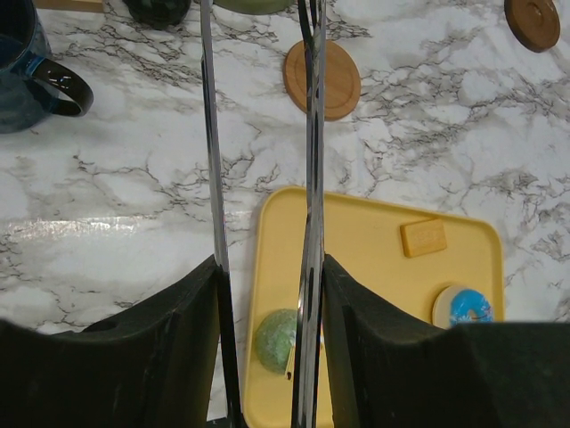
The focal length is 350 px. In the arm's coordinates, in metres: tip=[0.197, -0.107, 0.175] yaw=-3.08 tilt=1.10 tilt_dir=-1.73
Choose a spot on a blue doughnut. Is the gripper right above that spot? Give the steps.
Blue doughnut: pixel (469, 300)
Spot straight below the gripper: (207, 272)
Error right in the image ≈ 0.267 m
Error up in the image ≈ -0.029 m
Image right, in the arm's axes = (cos(yaw), sin(yaw)) = (cos(-3.08), sin(-3.08)) = (-0.998, -0.062)
Image up, in the arm's axes = (-sin(yaw), cos(yaw)) = (0.062, -0.998)
Move = error right * image right + error up * image up = 0.267 * (-0.998, -0.062) + (-0.029) * (0.062, -0.998) = (-0.268, 0.012) m
Target = tip + move = (0.197, -0.107) + (-0.268, 0.012) = (-0.071, -0.095) m
Distance to move = sqrt((-0.268)^2 + 0.012^2) = 0.268 m
Lined up (within 0.02 m)? 0.268 >= 0.02, so no
